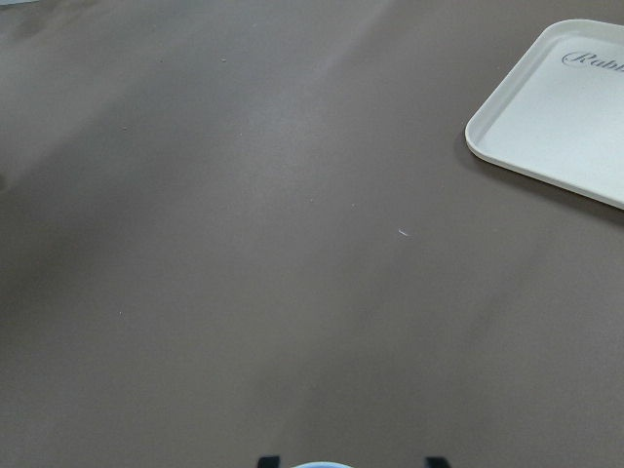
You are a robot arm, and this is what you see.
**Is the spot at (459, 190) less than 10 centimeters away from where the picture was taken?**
No

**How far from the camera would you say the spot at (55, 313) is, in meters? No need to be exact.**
0.38 meters

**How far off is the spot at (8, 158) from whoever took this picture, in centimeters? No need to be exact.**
53 centimeters

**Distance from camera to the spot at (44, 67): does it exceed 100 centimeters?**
No

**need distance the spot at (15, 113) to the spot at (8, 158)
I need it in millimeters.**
95 millimeters

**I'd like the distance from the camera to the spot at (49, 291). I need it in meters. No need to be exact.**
0.39 meters

